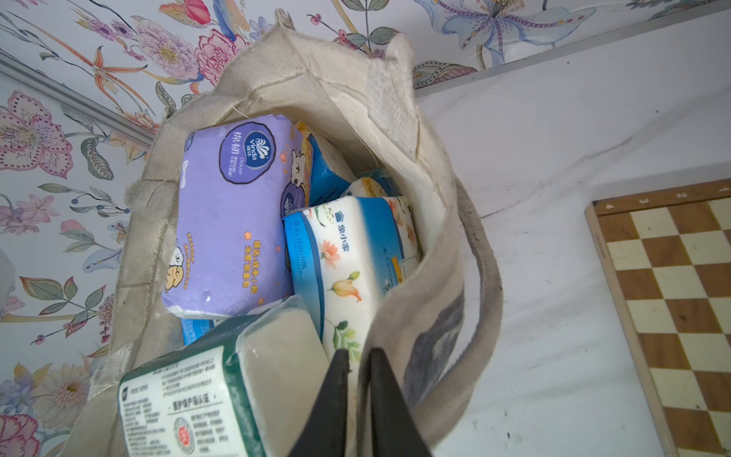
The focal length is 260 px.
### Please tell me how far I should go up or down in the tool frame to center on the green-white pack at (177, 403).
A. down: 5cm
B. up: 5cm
A

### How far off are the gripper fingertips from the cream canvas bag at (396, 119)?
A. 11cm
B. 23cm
A

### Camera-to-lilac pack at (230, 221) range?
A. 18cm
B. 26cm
A

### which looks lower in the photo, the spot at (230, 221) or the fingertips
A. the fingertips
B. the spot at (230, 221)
A

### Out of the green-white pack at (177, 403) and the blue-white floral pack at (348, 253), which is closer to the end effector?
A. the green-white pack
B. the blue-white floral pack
B

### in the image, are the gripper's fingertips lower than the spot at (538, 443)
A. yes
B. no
B

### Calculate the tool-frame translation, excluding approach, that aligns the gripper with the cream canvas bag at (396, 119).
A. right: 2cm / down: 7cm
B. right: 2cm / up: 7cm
B

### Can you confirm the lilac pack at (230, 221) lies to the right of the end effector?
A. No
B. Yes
A

